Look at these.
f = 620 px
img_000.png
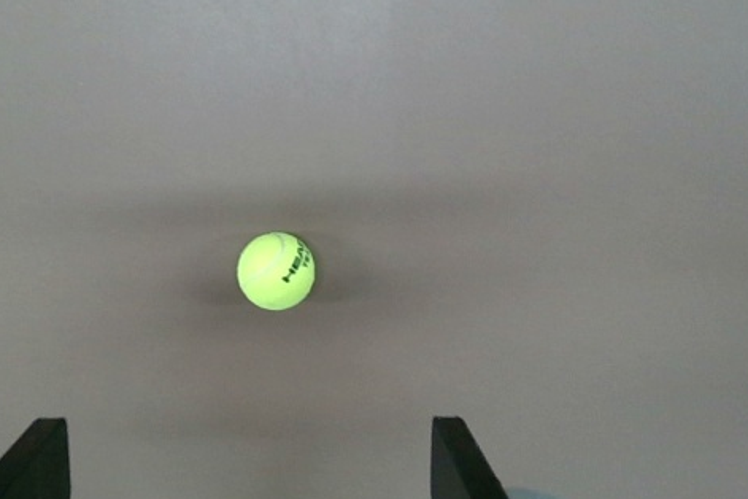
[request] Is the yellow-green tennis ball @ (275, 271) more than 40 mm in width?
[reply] Yes
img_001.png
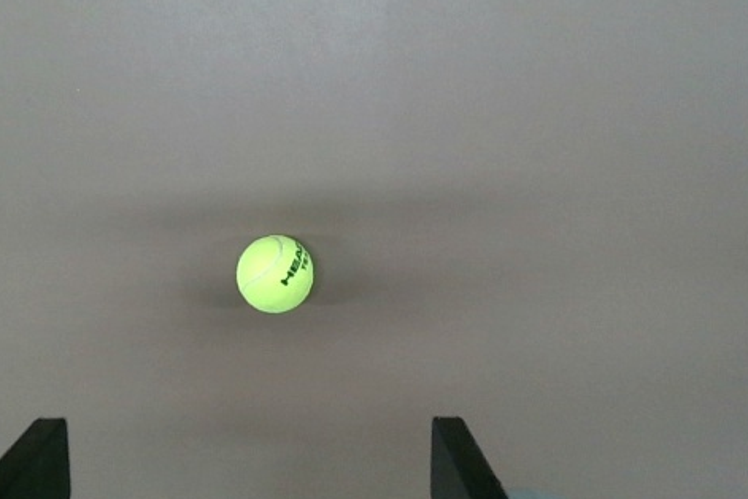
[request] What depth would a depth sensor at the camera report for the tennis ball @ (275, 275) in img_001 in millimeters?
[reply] 481
